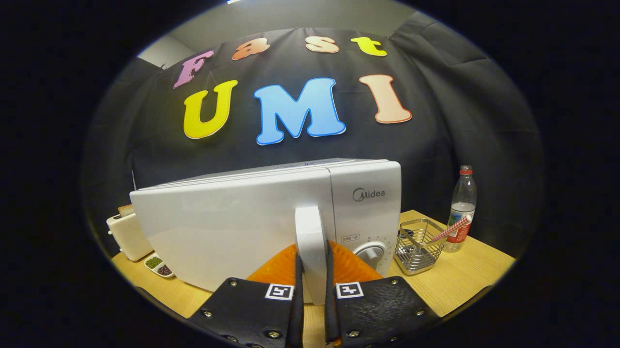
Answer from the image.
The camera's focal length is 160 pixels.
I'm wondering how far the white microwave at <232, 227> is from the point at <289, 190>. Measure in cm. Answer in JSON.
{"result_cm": 7.1}
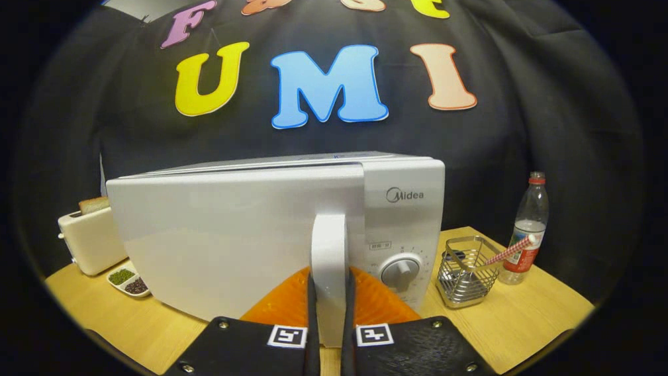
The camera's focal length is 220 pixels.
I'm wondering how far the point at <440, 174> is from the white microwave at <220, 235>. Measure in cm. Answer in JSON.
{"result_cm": 18.5}
